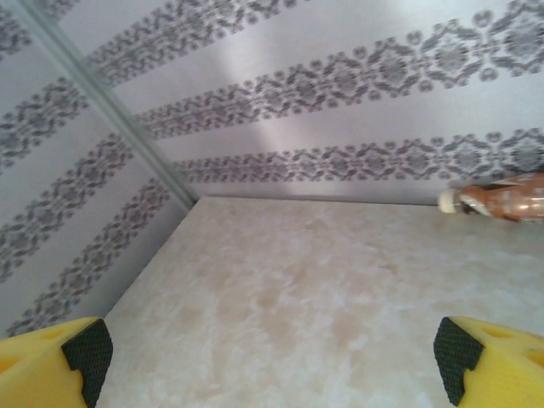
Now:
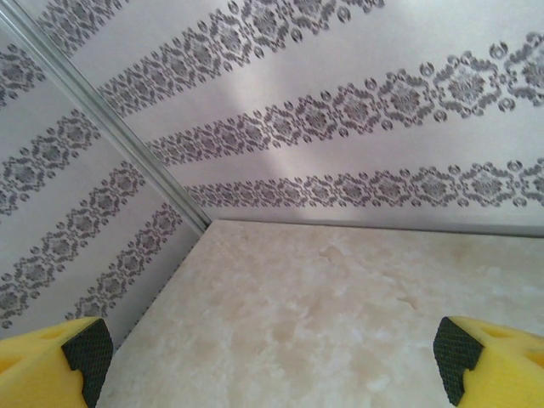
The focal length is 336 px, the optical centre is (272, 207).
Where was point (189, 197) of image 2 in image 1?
[177, 173]
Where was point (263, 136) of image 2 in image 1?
[254, 107]
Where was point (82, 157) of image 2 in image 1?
[69, 126]
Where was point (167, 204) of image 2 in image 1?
[154, 179]
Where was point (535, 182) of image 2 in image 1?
[512, 154]
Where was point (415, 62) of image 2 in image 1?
[404, 30]
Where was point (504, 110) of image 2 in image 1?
[486, 80]
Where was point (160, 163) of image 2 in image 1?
[148, 137]
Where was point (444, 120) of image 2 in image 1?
[429, 90]
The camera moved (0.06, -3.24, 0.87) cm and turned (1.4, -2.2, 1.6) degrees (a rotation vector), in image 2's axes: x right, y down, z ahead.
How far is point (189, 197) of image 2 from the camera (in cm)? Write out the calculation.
Same point in image 1: (177, 173)
Lens distortion: small
With the camera's turn undone = (177, 173) rotated by (-1.4, 2.2, -1.6) degrees = (190, 184)
Disparity in y = 184 - 197 = -13 px
Pixels from centre = 184 - 207 = -23 px
Depth = (focal length · move down - pixels from centre · move ahead) / disparity = (336 · (-3.24) - (-23) · 0.87) / (-13) = (-1088.64 - (-20.01)) / (-13) = -1068.63 / (-13) = 82.2 cm
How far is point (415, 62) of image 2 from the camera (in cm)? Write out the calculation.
Same point in image 1: (404, 30)
Lens distortion: small
With the camera's turn undone = (404, 30) rotated by (-1.4, 2.2, -1.6) degrees = (412, 34)
Disparity in y = 34 - 62 = -28 px
Pixels from centre = 34 - 207 = -173 px
Depth = (focal length · move down - pixels from centre · move ahead) / disparity = (336 · (-3.24) - (-173) · 0.87) / (-28) = (-1088.64 - (-150.51)) / (-28) = -938.13 / (-28) = 33.5 cm
